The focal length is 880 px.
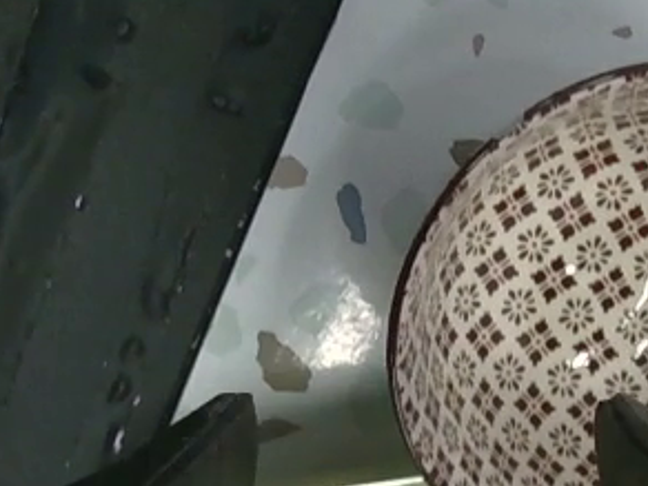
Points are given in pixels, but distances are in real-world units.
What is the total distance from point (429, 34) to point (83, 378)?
0.125 metres

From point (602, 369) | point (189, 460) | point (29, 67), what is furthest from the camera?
point (602, 369)

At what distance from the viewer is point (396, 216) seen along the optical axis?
23.1 cm

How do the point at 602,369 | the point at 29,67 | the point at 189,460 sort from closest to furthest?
the point at 189,460 < the point at 29,67 < the point at 602,369

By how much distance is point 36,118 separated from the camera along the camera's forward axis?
21.5 centimetres

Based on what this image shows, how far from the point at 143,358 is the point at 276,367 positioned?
0.035 meters

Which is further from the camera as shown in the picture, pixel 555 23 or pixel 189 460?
pixel 555 23

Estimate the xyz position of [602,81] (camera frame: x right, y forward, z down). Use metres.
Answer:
(0.053, 0.162, -0.031)

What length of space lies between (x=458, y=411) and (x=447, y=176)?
0.203ft

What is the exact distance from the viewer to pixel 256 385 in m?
0.241

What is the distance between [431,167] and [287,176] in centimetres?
3.7

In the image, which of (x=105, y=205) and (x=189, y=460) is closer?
(x=189, y=460)

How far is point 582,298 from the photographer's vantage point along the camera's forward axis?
23.0 centimetres

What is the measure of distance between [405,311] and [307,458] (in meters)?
0.089

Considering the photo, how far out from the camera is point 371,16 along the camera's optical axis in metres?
0.217

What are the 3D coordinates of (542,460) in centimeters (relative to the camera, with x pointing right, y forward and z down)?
(5.6, 21.5, 5.5)

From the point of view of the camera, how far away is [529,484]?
20.7 centimetres

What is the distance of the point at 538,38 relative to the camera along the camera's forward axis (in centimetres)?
22.1

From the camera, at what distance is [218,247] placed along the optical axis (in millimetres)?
229

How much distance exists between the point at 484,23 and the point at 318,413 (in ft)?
0.373

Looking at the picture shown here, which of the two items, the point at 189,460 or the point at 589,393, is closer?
the point at 189,460

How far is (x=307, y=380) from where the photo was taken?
24.2 centimetres

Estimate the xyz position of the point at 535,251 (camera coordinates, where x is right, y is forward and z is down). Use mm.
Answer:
(56, 228, 2)
